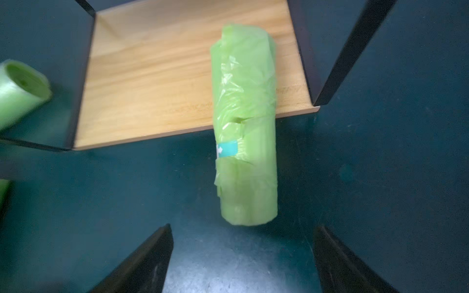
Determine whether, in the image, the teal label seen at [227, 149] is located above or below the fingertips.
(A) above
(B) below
(A) above
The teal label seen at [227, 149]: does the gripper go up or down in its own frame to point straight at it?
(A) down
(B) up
(B) up
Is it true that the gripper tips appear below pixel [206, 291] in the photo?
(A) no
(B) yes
(A) no
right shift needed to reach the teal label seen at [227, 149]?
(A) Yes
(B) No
(B) No
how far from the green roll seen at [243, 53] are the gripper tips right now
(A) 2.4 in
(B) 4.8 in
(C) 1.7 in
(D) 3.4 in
(B) 4.8 in
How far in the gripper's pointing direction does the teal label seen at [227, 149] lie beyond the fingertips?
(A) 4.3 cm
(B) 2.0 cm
(A) 4.3 cm
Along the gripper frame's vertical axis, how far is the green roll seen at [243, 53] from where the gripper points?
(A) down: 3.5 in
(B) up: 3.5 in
(B) up: 3.5 in
